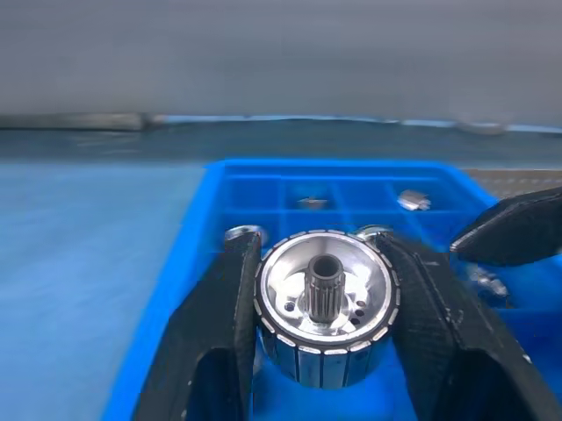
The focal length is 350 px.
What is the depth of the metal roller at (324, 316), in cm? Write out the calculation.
Real size ≈ 3.8 cm
Endpoints: (316, 386), (334, 231)
Apparent size = √((334 − 316)² + (386 − 231)²) = 156 px
Distance from the camera = focal length × real size / apparent size = 350 × 3.8 / 156 = 8.5 cm
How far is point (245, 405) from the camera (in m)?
0.066
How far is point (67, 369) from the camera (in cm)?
18.5
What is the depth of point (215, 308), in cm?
6.7
